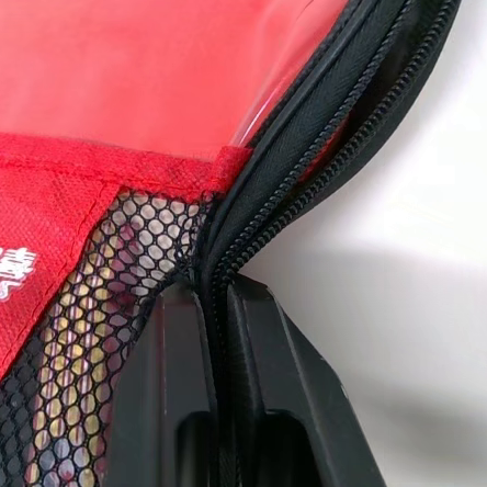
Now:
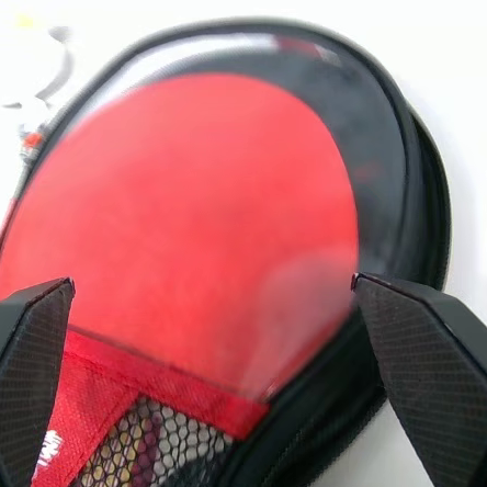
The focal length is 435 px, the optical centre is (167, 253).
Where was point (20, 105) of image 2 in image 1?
out of view
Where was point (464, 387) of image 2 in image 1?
on the gripper
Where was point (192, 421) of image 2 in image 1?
[175, 203]
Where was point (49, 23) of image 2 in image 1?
out of view
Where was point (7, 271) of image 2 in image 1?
out of view
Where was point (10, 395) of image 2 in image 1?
on the gripper
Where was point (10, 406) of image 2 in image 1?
on the gripper
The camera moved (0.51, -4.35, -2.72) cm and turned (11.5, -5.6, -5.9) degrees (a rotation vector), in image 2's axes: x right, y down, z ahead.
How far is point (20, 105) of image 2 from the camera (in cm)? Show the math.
Same point in image 1: out of view, so can't triangulate
Depth ≈ 26.5 cm
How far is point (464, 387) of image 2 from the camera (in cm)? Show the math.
Same point in image 1: it moves with the camera, so can't triangulate
Depth ≈ 6.5 cm
